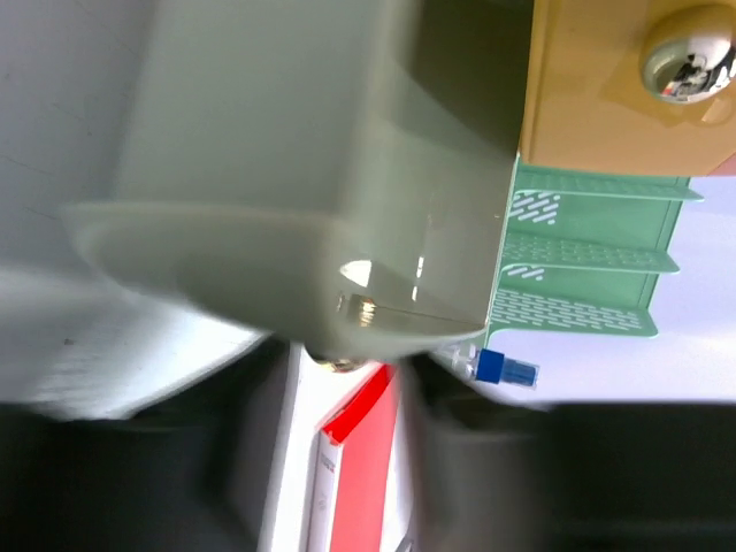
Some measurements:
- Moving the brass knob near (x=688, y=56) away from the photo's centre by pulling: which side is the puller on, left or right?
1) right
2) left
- 1) right
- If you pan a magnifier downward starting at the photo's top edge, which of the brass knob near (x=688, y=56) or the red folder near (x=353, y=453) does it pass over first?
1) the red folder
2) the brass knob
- 2) the brass knob
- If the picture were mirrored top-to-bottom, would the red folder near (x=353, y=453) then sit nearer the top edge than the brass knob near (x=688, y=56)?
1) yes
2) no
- 1) yes
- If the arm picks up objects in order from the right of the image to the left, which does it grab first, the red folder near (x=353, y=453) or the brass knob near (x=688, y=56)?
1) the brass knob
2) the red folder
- 1) the brass knob
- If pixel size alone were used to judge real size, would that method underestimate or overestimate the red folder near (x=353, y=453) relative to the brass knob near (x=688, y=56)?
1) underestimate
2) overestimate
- 1) underestimate
